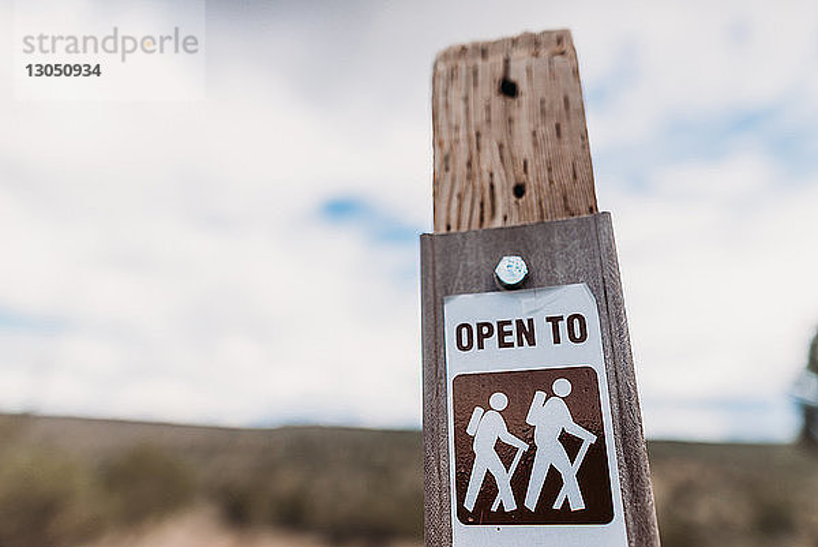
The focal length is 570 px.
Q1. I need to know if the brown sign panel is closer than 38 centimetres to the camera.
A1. Yes

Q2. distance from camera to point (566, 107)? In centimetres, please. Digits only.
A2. 34.3

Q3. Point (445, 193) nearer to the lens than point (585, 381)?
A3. No

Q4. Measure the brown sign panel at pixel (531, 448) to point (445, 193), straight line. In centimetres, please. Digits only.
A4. 15.5

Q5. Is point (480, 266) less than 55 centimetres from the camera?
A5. Yes

